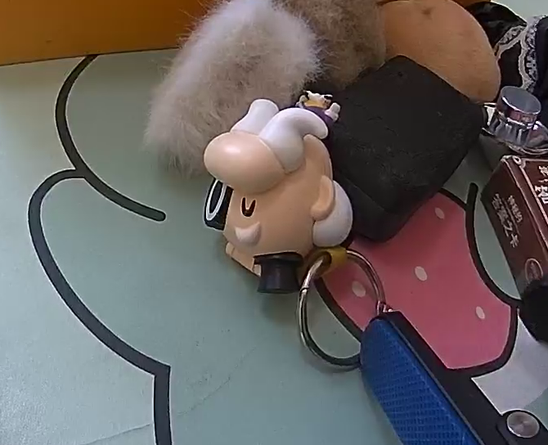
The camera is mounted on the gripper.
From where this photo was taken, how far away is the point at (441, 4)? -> approximately 7.2 inches
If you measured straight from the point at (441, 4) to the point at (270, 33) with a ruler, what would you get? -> approximately 3.9 inches
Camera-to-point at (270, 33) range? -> approximately 4.9 inches
